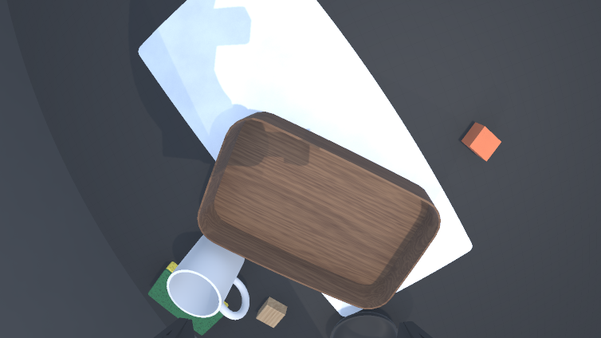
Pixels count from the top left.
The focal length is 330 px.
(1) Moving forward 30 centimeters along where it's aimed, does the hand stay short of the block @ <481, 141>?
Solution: no
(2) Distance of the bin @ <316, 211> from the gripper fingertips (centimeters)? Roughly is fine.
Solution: 27 centimeters, roughly.
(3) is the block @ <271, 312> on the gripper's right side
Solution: no
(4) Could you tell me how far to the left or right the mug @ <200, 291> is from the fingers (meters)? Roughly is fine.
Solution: 0.12 meters left.
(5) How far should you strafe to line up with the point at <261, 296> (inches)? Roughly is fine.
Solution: Something like 2 inches left.
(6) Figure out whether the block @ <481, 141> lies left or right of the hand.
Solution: Right for the block @ <481, 141>.
